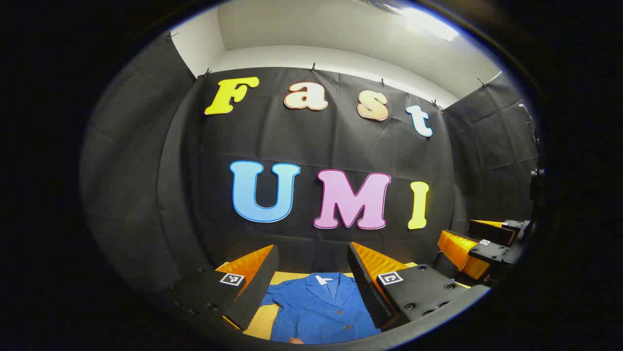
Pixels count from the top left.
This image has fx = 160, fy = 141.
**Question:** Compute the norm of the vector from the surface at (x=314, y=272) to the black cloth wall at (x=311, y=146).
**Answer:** about 0.694 m

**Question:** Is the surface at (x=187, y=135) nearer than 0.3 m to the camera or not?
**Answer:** no

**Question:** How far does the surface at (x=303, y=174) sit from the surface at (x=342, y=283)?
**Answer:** about 0.589 m

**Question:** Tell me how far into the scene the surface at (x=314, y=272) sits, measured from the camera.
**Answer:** about 0.642 m

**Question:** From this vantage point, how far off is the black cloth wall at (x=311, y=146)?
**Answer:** about 0.701 m

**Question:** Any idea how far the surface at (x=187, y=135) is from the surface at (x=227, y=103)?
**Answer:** about 0.318 m

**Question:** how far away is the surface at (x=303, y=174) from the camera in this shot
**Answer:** about 0.683 m

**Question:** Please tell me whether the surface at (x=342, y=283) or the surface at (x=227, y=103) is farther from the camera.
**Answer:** the surface at (x=227, y=103)

